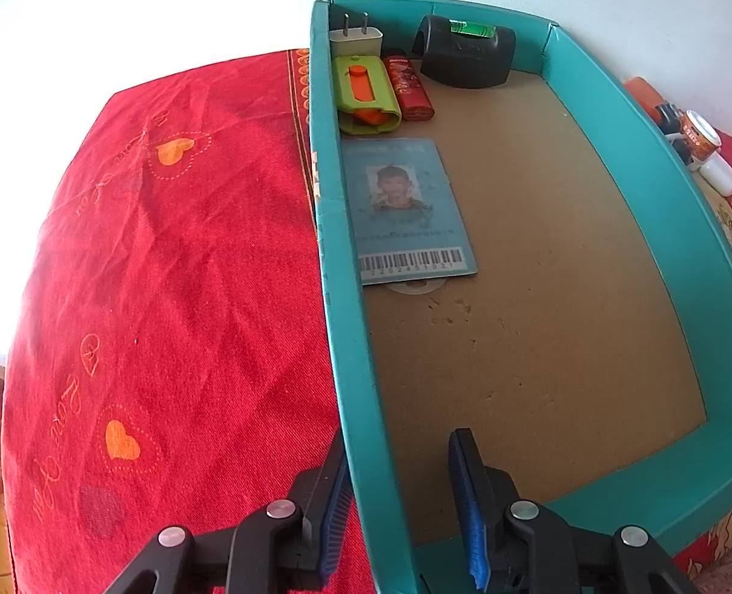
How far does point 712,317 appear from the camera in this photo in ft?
0.404

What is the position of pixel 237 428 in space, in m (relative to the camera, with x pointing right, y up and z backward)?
(-0.047, -0.045, -0.120)

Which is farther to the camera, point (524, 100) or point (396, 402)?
point (524, 100)

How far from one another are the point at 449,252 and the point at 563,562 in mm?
121

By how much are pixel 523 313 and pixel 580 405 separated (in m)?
0.045

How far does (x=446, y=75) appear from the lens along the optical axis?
0.644 feet

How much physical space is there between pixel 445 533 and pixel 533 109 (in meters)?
0.241

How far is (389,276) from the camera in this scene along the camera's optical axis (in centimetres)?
14.1

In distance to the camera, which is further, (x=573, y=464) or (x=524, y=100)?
(x=524, y=100)

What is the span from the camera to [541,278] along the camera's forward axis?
14.8 cm

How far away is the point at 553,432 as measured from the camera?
4.79 inches

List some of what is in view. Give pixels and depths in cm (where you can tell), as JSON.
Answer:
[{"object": "black level", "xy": [468, 50]}, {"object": "white plug", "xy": [356, 38]}, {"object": "ID card", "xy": [413, 210], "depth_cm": 15.6}, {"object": "teal box", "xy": [716, 277]}, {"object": "red lighter", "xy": [408, 86], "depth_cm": 18.1}]

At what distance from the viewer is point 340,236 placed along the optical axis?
10.5cm

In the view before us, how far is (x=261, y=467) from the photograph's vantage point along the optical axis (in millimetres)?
115

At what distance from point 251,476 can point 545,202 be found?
0.179 m

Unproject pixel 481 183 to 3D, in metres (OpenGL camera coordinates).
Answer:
(0.055, 0.056, -0.168)

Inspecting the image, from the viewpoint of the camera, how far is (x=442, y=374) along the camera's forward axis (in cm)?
12.8
